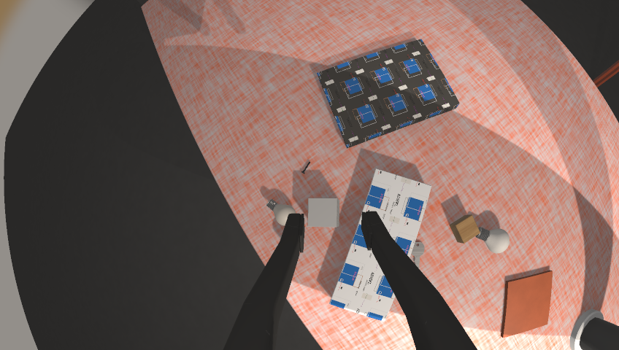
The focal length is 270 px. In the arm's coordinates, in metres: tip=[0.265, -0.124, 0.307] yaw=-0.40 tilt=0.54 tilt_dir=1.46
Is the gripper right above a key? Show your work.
Key: at (417, 252)
Going straight down, the gripper lands at: (350, 220)
Offset right in the image: about 0.099 m
Offset up in the image: about -0.052 m
Image right, in the arm's axes = (cos(yaw), sin(yaw)) = (cos(-0.40), sin(-0.40)) = (0.921, -0.389)
Image up, in the arm's axes = (-sin(yaw), cos(yaw)) = (0.389, 0.921)
Move = offset right * image right + offset up * image up = 0.099 * (0.921, -0.389) + (-0.052) * (0.389, 0.921) = (0.071, -0.086) m
Target = tip + move = (0.265, -0.124) + (0.071, -0.086) = (0.336, -0.210) m
Distance to move = sqrt(0.071^2 + (-0.086)^2) = 0.112 m
Lined up (within 0.02 m)? 0.112 >= 0.02, so no
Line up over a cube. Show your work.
Cube: at (323, 212)
Going straight down, the gripper lands at: (350, 220)
Offset right in the image: about -0.032 m
Offset up in the image: about 0.012 m
Image right, in the arm's axes = (cos(yaw), sin(yaw)) = (cos(-0.40), sin(-0.40)) = (0.921, -0.389)
Image up, in the arm's axes = (-sin(yaw), cos(yaw)) = (0.389, 0.921)
Move = offset right * image right + offset up * image up = -0.032 * (0.921, -0.389) + 0.012 * (0.389, 0.921) = (-0.025, 0.024) m
Target = tip + move = (0.265, -0.124) + (-0.025, 0.024) = (0.240, -0.100) m
Distance to move = sqrt((-0.025)^2 + 0.024^2) = 0.035 m
Lined up before moving (within 0.02 m)? 0.035 >= 0.02, so no
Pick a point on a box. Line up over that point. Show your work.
Box: at (360, 265)
Going straight down, the gripper lands at: (350, 220)
Offset right in the image: about 0.015 m
Offset up in the image: about -0.061 m
Image right, in the arm's axes = (cos(yaw), sin(yaw)) = (cos(-0.40), sin(-0.40)) = (0.921, -0.389)
Image up, in the arm's axes = (-sin(yaw), cos(yaw)) = (0.389, 0.921)
Move = offset right * image right + offset up * image up = 0.015 * (0.921, -0.389) + (-0.061) * (0.389, 0.921) = (-0.010, -0.062) m
Target = tip + move = (0.265, -0.124) + (-0.010, -0.062) = (0.255, -0.186) m
Distance to move = sqrt((-0.010)^2 + (-0.062)^2) = 0.063 m
Lined up before moving (within 0.02 m)? 0.063 >= 0.02, so no
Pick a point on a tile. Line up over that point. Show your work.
Tile: at (526, 303)
Going straight down, the gripper lands at: (350, 220)
Offset right in the image: about 0.291 m
Offset up in the image: about -0.159 m
Image right, in the arm's axes = (cos(yaw), sin(yaw)) = (cos(-0.40), sin(-0.40)) = (0.921, -0.389)
Image up, in the arm's axes = (-sin(yaw), cos(yaw)) = (0.389, 0.921)
Move = offset right * image right + offset up * image up = 0.291 * (0.921, -0.389) + (-0.159) * (0.389, 0.921) = (0.206, -0.260) m
Target = tip + move = (0.265, -0.124) + (0.206, -0.260) = (0.471, -0.384) m
Distance to move = sqrt(0.206^2 + (-0.260)^2) = 0.332 m
Lined up before moving (within 0.02 m)? 0.332 >= 0.02, so no
